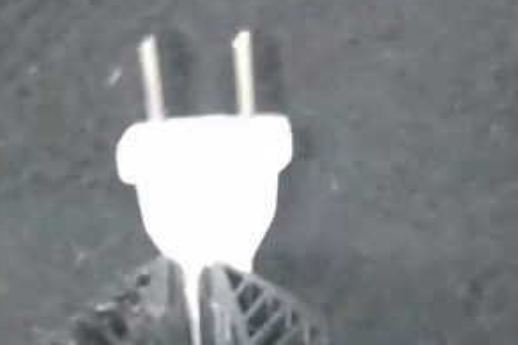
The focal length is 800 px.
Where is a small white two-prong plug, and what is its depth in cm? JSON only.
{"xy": [207, 176], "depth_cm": 11.6}
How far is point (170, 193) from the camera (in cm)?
11.6
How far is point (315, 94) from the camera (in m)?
0.12
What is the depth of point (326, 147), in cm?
12.6
